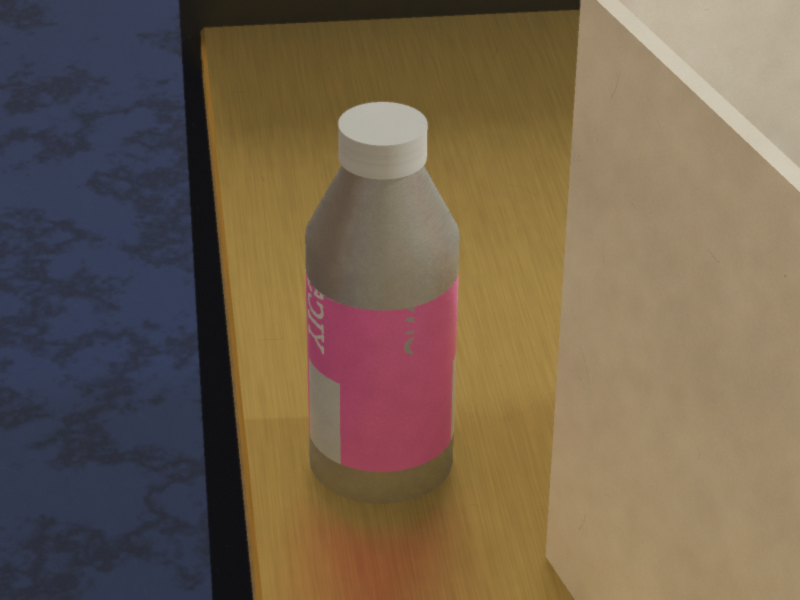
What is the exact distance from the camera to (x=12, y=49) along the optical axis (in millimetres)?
2444

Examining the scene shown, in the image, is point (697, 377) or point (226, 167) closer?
point (697, 377)

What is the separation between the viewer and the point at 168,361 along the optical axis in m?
1.923

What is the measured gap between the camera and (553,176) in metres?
0.947

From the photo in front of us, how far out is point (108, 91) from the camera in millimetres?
2360

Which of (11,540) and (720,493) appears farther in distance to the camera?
(11,540)

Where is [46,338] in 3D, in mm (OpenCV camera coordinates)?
(-334, 36, 1952)

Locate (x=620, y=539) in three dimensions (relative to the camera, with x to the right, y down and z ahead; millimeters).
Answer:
(71, 77, 661)

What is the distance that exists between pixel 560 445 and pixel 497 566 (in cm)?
5.7

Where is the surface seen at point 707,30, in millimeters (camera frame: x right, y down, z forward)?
(93, -81, 624)

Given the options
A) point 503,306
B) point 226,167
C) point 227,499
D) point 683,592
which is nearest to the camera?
point 683,592

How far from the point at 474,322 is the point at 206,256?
0.331 meters

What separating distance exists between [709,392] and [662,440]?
4.1 centimetres

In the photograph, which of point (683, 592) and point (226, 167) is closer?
point (683, 592)

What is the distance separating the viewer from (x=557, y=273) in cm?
88.0

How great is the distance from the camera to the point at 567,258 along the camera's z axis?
0.657m

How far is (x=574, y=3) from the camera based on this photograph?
1.089m

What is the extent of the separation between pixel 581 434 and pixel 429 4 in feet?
1.484

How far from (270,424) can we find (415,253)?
0.125m

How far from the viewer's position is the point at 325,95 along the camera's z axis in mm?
1010

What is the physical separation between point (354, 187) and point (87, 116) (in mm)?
1658

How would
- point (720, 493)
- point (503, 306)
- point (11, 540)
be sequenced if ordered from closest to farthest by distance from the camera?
point (720, 493) < point (503, 306) < point (11, 540)

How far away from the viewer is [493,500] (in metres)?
0.754
